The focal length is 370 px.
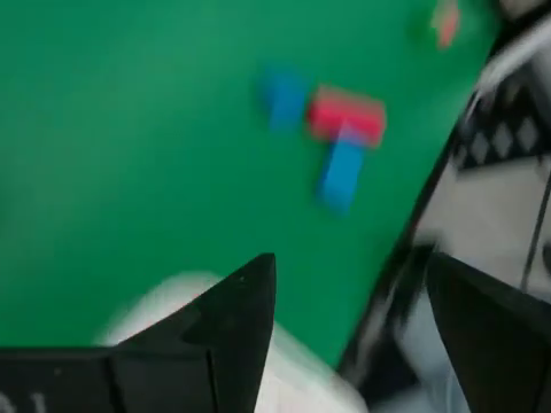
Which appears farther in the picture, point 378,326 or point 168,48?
point 378,326

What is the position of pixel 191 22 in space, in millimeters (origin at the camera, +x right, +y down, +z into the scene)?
(-61, -136, 282)

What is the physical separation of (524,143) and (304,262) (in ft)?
1.749

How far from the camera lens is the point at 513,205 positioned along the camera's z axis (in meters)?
2.143

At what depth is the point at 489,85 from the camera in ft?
1.600

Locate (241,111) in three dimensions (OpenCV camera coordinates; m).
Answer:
(-0.026, -0.074, 0.295)

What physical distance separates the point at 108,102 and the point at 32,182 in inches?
2.57

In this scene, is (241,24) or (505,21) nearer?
(241,24)

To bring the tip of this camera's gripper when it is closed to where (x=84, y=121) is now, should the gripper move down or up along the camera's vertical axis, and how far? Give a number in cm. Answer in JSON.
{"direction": "up", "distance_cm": 7.2}

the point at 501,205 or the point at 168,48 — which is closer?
the point at 168,48

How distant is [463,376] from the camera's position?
8.0cm

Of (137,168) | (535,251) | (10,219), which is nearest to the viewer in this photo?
(10,219)

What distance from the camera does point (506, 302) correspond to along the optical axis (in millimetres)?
68

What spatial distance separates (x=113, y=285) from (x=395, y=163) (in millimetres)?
280

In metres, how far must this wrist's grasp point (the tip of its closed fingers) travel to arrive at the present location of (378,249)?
0.253

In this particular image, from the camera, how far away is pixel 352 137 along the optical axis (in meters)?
0.321

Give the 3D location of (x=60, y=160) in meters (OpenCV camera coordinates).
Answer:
(-0.123, -0.027, 0.227)

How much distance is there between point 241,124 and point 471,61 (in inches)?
14.84

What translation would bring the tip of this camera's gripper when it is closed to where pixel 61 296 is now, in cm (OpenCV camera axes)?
(-13.9, 3.0, 10.9)

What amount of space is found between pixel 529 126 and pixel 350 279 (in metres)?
0.485

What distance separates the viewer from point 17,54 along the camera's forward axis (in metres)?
0.224

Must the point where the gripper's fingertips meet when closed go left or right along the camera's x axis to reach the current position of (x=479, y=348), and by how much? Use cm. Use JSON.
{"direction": "right", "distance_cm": 2.1}

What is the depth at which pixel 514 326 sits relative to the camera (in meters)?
0.061

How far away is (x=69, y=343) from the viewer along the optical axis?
0.215 meters

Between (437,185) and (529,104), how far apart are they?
30.6 centimetres

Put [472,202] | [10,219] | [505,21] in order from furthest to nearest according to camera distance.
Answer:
1. [472,202]
2. [505,21]
3. [10,219]

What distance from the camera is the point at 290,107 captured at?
298mm
